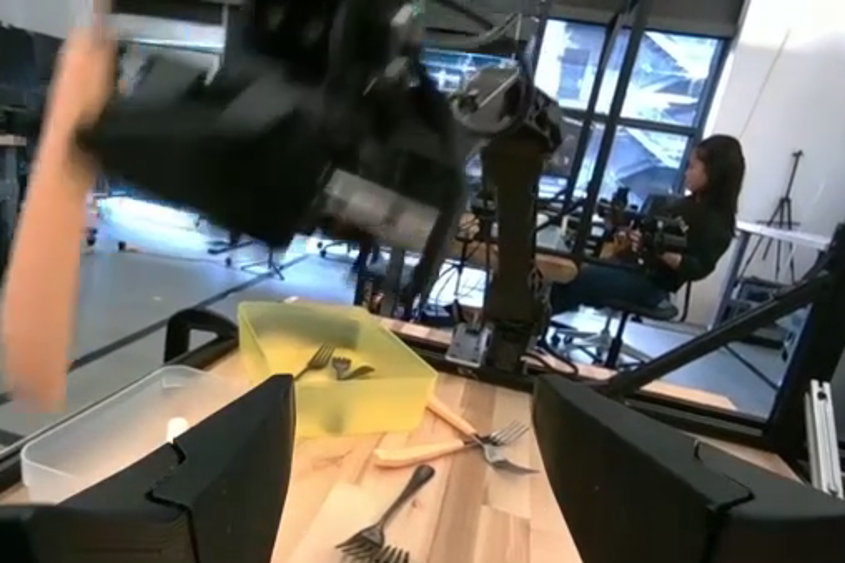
**How far back from the lens is the dark fork at <395, 558>? Use a full sentence.**
The range from the camera to the dark fork at <395, 558> is 0.407 m.

**Vertical offset of the dark fork at <395, 558> w.r.t. gripper axis, end-effector frame. Use a full sentence.**
According to the wrist camera, the dark fork at <395, 558> sits relative to the claw's center line at 0.264 m down.

